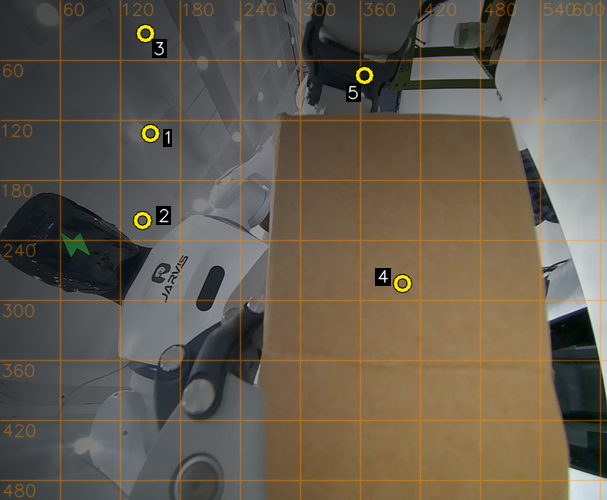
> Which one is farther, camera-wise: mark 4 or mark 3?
Mark 3 is deeper.
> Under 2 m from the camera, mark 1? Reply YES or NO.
NO
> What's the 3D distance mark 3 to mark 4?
Best guess: 5.25 m.
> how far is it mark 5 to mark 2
Looks like 4.69 m.
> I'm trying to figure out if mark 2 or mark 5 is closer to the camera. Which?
That's mark 5.
